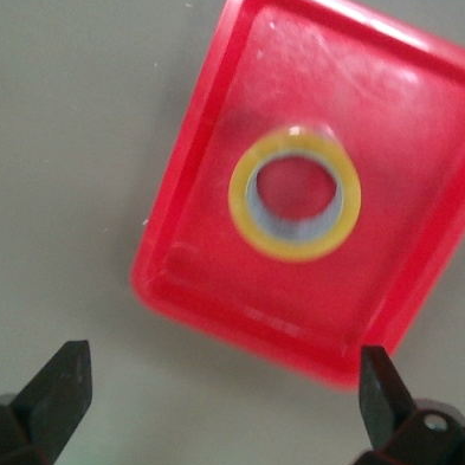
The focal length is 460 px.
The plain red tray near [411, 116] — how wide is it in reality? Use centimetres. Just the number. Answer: 27
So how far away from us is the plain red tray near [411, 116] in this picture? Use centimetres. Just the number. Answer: 40
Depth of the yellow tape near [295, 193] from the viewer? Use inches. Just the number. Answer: 17
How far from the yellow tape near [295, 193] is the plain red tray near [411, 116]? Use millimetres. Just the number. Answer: 126
